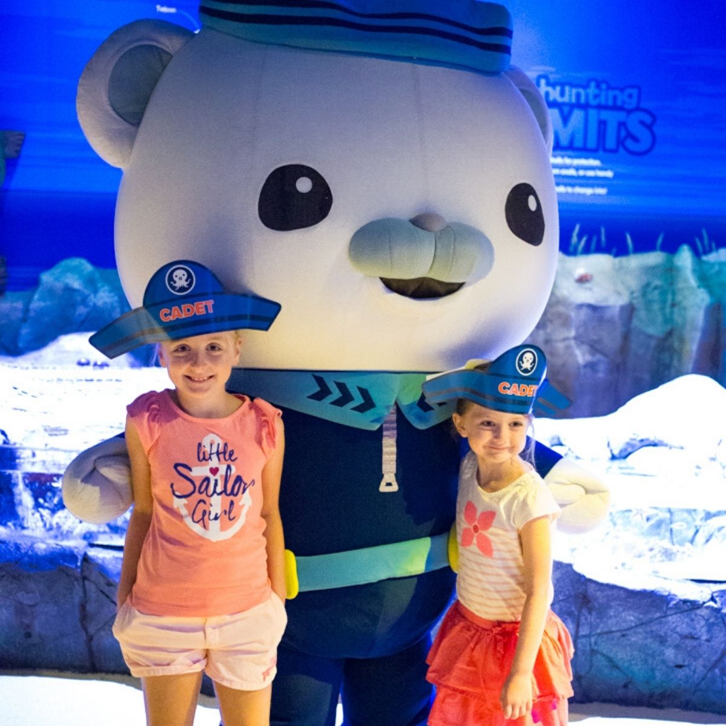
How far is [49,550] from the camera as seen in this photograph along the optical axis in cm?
329

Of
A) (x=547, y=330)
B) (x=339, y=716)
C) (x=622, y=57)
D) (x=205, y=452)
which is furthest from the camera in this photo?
(x=547, y=330)

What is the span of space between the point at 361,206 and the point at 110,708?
2122mm

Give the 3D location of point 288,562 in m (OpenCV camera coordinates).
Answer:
(-0.16, 0.43, 1.92)

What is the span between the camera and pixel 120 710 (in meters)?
3.04

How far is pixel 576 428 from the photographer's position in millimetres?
4129

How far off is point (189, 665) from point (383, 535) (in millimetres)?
504

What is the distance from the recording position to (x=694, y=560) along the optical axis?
3.50 meters

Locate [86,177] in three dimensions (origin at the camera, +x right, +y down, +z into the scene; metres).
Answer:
(-1.10, -0.73, 3.50)

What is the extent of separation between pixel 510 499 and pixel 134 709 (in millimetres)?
1858

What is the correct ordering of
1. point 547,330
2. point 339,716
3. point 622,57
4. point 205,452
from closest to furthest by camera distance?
point 205,452 < point 339,716 < point 622,57 < point 547,330

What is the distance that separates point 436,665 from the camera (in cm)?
198

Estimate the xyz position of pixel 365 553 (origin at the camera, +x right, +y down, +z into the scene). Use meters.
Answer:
(0.01, 0.42, 1.97)

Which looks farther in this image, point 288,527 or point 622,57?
point 622,57

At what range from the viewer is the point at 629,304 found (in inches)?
177

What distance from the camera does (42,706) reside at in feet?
9.98

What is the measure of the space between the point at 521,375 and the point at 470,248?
11.5 inches

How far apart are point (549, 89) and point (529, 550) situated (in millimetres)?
2533

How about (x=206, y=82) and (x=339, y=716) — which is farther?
(x=339, y=716)

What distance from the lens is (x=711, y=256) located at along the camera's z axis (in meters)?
4.12

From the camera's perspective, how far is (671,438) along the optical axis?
4094 millimetres

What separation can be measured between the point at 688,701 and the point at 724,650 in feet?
0.76
